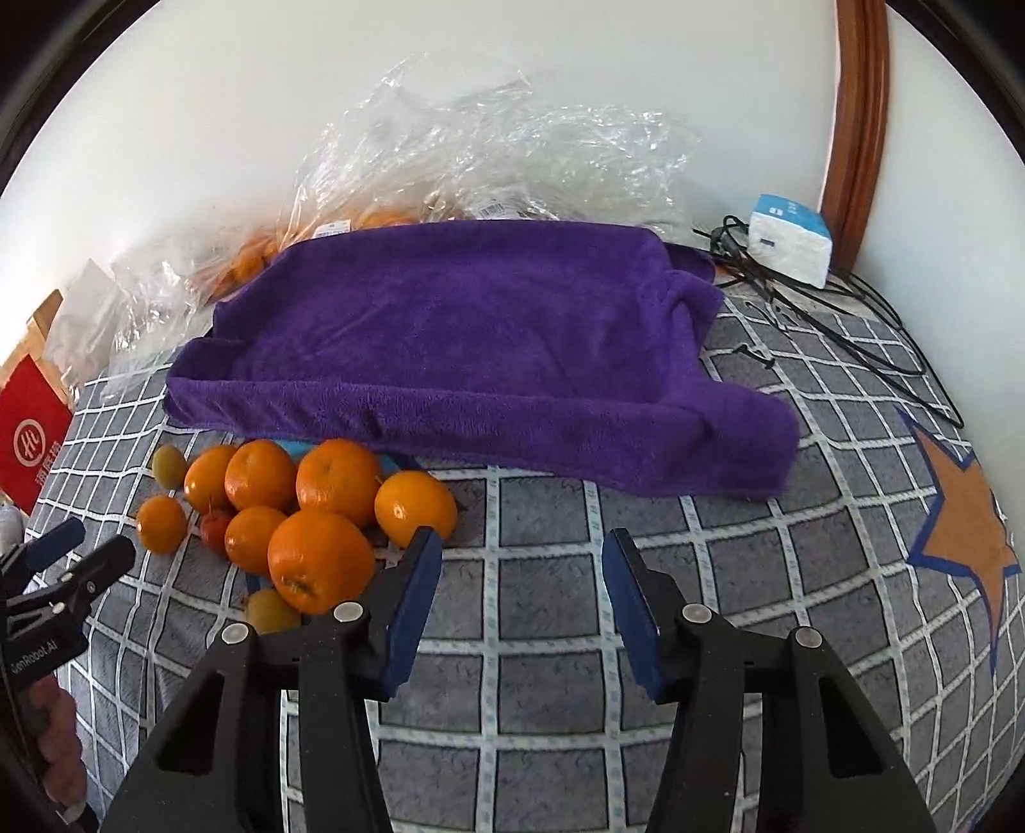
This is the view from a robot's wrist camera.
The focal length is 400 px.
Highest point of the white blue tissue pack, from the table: 56 millimetres.
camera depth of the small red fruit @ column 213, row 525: 142 millimetres.
